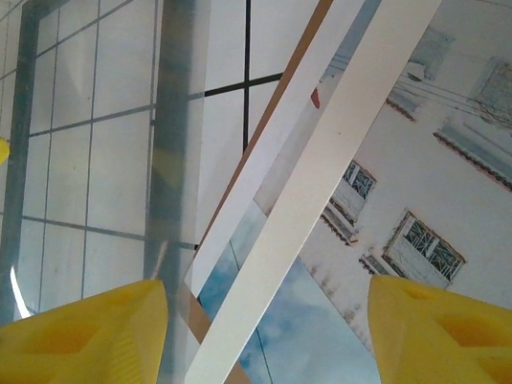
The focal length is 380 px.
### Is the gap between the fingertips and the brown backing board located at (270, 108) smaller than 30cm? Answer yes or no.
Yes

